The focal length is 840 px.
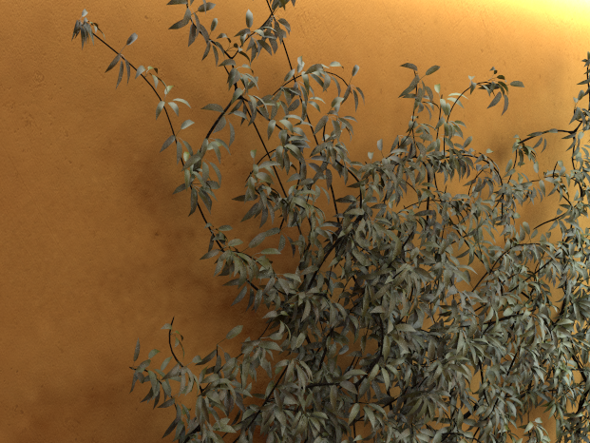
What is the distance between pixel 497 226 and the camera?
12.7ft

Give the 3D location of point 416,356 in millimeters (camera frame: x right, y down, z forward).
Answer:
(446, 497, 3099)

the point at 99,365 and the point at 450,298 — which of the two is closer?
the point at 99,365

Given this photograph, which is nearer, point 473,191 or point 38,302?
point 38,302

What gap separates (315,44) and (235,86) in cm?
55

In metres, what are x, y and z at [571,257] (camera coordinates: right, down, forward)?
(1.24, 0.16, 3.78)

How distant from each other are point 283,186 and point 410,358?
2.58 ft

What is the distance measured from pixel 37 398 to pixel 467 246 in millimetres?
1996

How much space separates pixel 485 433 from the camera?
3282mm

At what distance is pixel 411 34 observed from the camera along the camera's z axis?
3533mm

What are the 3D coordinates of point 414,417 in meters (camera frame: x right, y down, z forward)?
(0.45, 0.74, 3.17)

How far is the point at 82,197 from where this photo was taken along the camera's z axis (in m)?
2.70

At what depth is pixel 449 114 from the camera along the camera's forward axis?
3342 millimetres

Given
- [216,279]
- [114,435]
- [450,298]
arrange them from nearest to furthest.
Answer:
[114,435] → [216,279] → [450,298]

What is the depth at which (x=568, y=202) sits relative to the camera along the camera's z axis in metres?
3.80

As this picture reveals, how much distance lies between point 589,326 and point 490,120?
1.27m

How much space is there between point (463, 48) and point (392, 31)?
1.38ft

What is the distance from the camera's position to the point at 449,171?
11.0 feet

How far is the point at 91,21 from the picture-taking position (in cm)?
270

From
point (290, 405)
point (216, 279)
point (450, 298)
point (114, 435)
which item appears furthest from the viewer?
point (450, 298)

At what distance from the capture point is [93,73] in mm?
2709

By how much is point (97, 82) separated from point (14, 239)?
0.57 metres

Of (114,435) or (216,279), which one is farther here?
(216,279)
